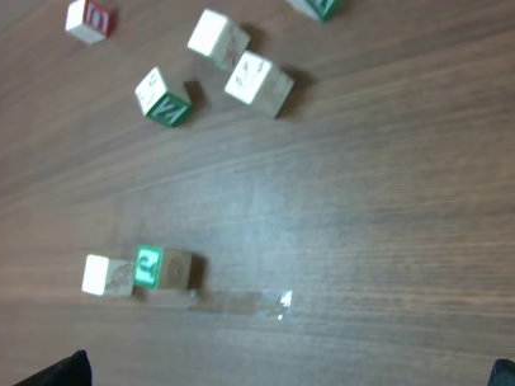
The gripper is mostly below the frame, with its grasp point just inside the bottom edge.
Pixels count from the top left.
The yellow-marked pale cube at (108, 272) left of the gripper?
Yes.
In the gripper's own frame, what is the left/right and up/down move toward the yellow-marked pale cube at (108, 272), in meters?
left by 0.148, then down by 0.100
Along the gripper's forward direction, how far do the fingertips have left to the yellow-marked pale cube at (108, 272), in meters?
0.215
